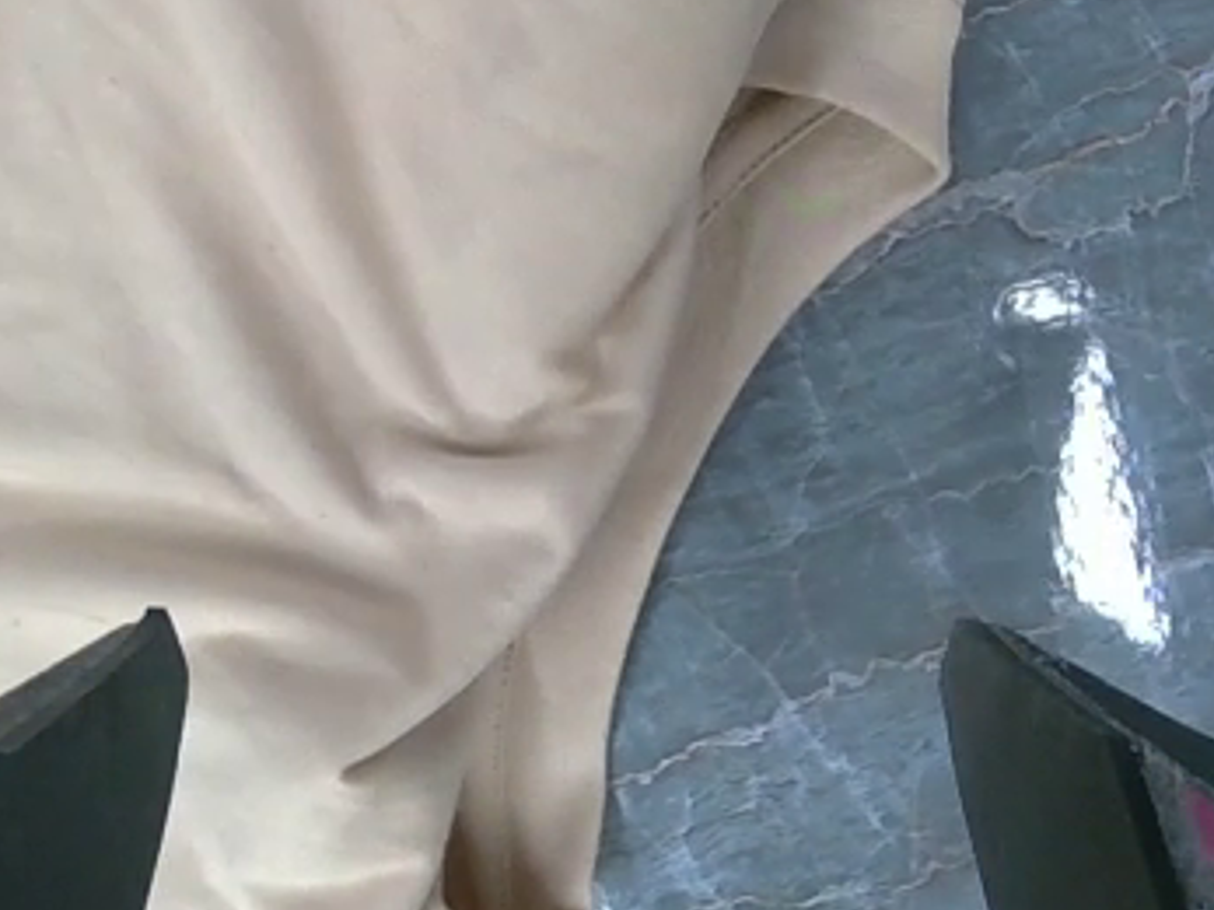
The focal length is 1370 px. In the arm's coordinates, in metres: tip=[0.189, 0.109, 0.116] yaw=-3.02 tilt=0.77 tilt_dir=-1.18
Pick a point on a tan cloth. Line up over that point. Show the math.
Tan cloth: pixel (285, 85)
Spot straight below the gripper: (710, 505)
Error right in the image ≈ -0.066 m
Error up in the image ≈ 0.073 m
Image right, in the arm's axes = (cos(yaw), sin(yaw)) = (cos(-3.02), sin(-3.02)) = (-0.993, -0.121)
Image up, in the arm's axes = (-sin(yaw), cos(yaw)) = (0.121, -0.993)
Move = error right * image right + error up * image up = -0.066 * (-0.993, -0.121) + 0.073 * (0.121, -0.993) = (0.074, -0.065) m
Goal = tip + move = (0.189, 0.109) + (0.074, -0.065) = (0.263, 0.044) m
Distance to move = sqrt(0.074^2 + (-0.065)^2) = 0.098 m
Lined up before moving (within 0.02 m)? 0.098 >= 0.02, so no
